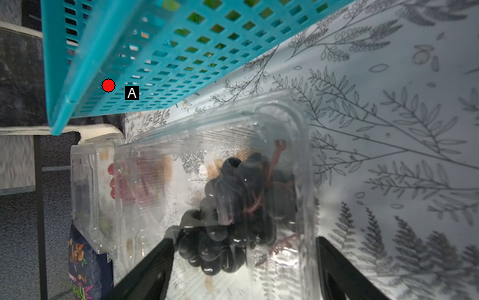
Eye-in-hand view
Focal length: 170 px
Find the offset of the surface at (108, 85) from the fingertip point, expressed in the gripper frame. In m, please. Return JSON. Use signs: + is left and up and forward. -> {"left_m": 0.091, "up_m": 0.074, "forward_m": 0.057}
